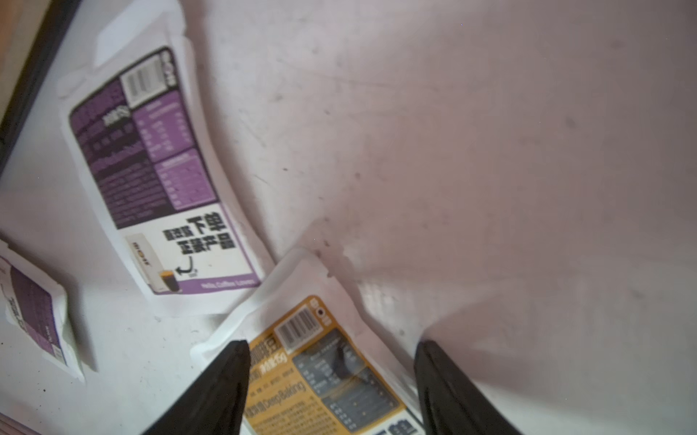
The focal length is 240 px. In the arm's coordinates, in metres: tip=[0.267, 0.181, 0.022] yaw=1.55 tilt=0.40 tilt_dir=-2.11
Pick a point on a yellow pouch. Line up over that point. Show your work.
Yellow pouch: at (325, 380)
Where the gripper would land: (347, 339)
Offset right in the image ≈ -0.010 m
Offset up in the image ≈ -0.021 m
Image right, in the arm's axes = (cos(yaw), sin(yaw)) = (cos(1.55), sin(1.55)) = (0.021, 1.000)
Image up, in the arm's axes = (-sin(yaw), cos(yaw)) = (-1.000, 0.021)
Move = offset right × image right + offset up × image up = -0.010 × (0.021, 1.000) + (-0.021) × (-1.000, 0.021) = (0.021, -0.010) m
New position = tip + move = (0.267, 0.181) + (0.021, -0.010) = (0.288, 0.171) m
Distance to move = √(0.021² + (-0.010)²) = 0.023 m
Lined up to begin with (within 0.02 m)? 0.023 ≥ 0.02, so no
